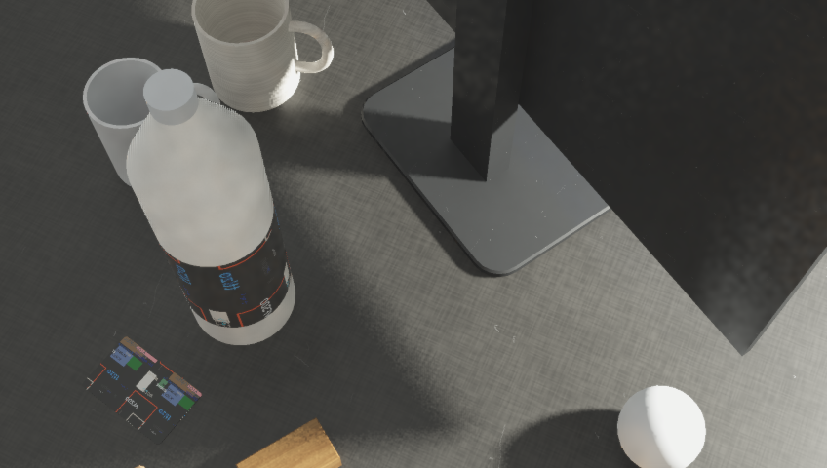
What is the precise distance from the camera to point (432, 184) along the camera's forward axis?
0.958m

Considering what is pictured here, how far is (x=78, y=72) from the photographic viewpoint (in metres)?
1.026

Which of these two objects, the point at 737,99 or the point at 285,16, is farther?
the point at 285,16

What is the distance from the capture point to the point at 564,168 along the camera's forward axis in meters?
0.965

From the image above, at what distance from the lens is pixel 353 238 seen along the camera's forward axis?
0.945 meters

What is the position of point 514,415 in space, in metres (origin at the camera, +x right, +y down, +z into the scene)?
(0.082, 0.147, 0.872)

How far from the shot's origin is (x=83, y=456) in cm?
85.9

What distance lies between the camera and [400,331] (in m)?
0.905

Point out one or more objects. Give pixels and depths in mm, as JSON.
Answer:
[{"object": "card", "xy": [142, 390], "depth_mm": 882}, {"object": "mug", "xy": [258, 61], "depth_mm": 939}]

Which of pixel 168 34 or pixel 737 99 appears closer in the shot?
pixel 737 99

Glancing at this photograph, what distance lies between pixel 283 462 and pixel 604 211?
0.352 m

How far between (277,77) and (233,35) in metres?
0.084

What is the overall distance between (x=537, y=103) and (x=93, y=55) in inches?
17.83

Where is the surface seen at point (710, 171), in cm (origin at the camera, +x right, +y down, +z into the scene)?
(18.7, -4.0, 68.0)

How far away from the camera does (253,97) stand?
982 mm

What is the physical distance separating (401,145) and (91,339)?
0.318 meters

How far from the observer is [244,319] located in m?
0.853

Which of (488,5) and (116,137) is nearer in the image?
(488,5)
